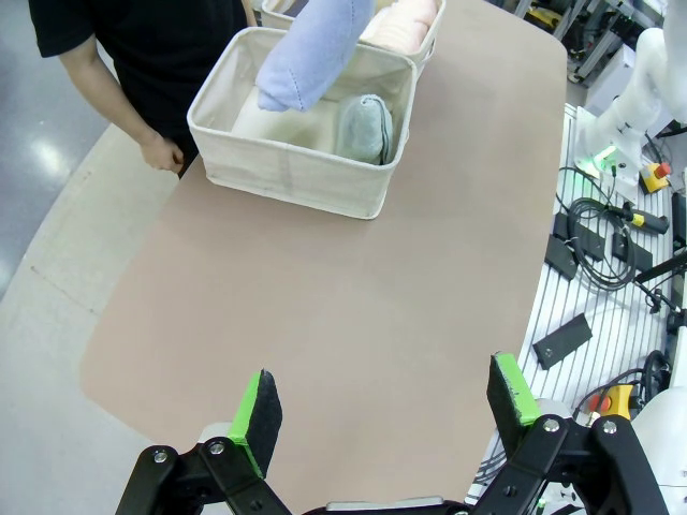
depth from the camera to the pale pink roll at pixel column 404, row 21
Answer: About 565 mm
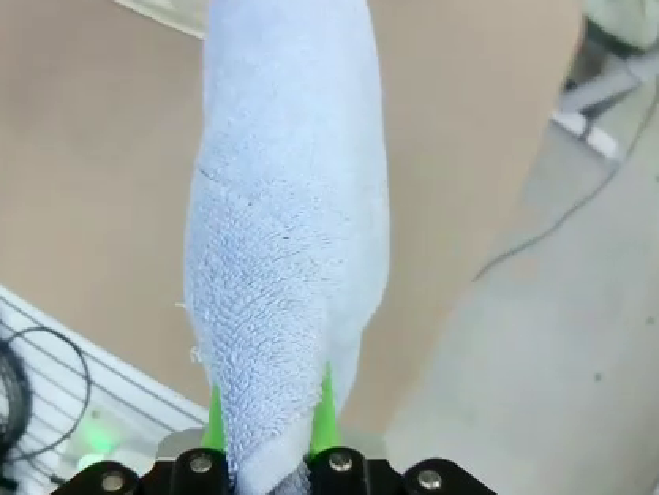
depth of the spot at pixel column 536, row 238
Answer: About 1533 mm
